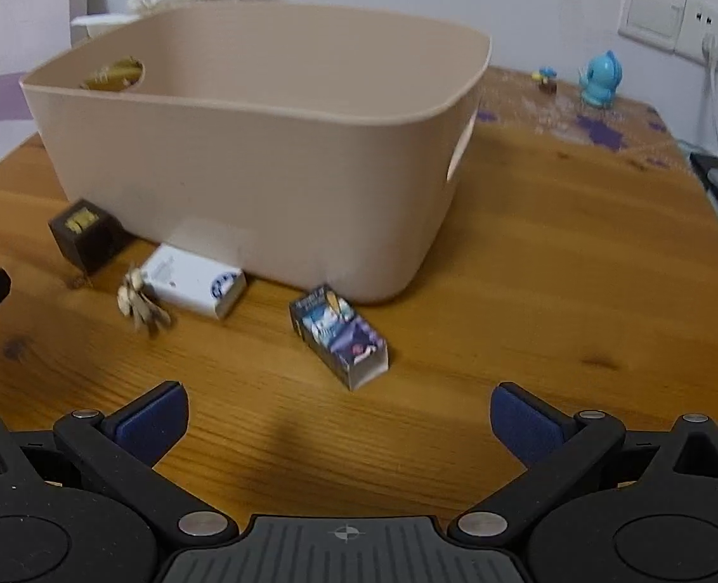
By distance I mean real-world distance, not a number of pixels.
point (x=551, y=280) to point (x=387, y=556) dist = 26 cm
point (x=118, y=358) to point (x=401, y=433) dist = 15 cm
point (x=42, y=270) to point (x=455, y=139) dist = 28 cm
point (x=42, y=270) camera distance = 28 cm
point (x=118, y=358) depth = 23 cm
